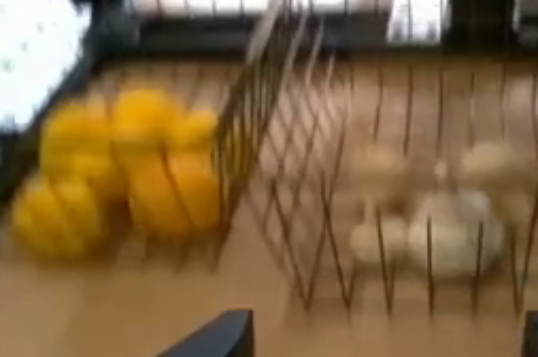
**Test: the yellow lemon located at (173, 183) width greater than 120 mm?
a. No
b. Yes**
a

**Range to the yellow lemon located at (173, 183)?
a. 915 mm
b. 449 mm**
b

